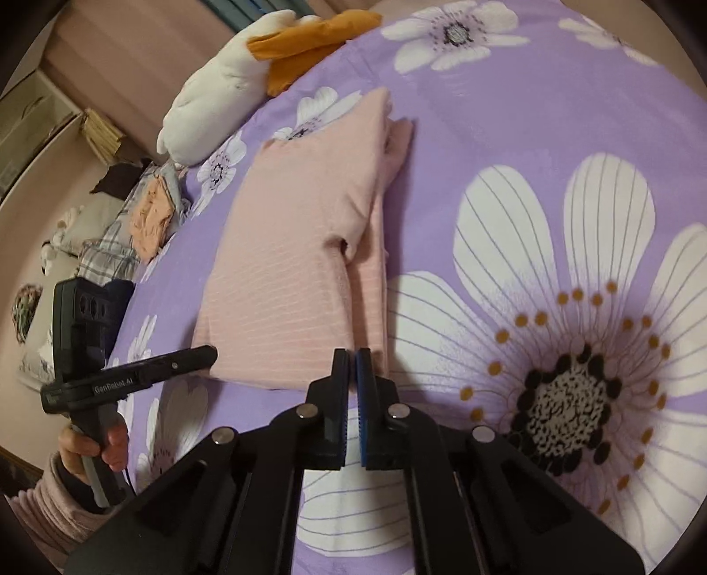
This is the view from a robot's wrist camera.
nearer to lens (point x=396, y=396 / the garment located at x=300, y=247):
Point x=396, y=396
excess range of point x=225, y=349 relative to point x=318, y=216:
3 cm
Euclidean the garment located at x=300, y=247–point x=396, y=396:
10 cm
